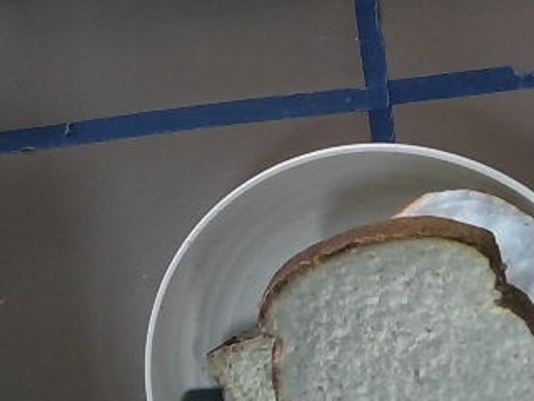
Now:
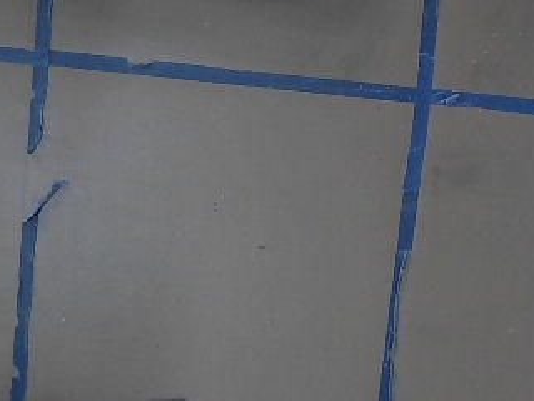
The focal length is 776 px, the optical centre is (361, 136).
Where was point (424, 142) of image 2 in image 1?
out of view
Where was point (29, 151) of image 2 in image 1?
hidden
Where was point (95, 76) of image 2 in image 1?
[469, 104]
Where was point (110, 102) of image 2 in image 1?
[501, 142]
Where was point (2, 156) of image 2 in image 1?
hidden
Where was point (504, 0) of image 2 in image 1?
out of view
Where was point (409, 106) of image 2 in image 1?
out of view
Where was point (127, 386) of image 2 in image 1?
out of view
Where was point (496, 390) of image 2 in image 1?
out of view
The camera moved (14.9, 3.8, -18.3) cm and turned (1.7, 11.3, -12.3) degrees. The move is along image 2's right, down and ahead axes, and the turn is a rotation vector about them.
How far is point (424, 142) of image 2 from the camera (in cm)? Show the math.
In image 1: out of view, so can't triangulate
Depth ≈ 49.3 cm
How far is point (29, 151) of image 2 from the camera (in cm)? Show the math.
In image 1: hidden, so can't triangulate
Depth ≈ 48.8 cm
